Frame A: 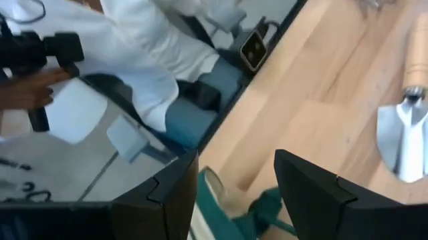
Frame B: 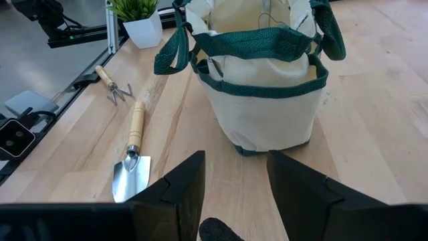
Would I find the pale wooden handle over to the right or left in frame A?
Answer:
right
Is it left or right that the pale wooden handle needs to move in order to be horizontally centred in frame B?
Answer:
right
